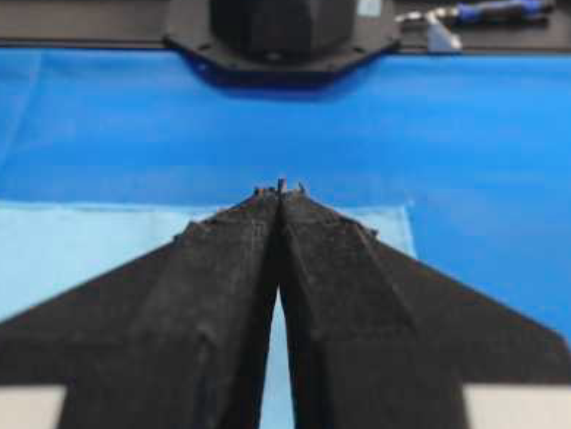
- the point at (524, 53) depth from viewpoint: 80.3 centimetres.
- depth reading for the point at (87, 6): 84.4 centimetres.
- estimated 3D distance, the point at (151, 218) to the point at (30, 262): 8.1 centimetres.
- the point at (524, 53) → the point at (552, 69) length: 3.2 centimetres.
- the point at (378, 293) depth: 10.0 centimetres.
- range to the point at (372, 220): 59.4 centimetres.
